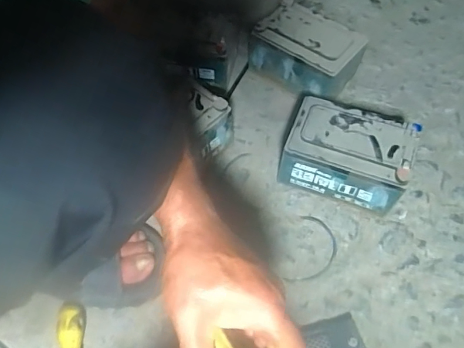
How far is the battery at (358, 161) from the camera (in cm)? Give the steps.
Edges: (287, 132), (411, 171)
Real span ~ 17.4 cm
Span in the image = sqrt((411 - 287)**2 + (171 - 132)**2) = 130 px
Focal length ~ 420 px
Distance = focal length * real span / span in the image = 420 * 17.4 / 130 = 56.2 cm
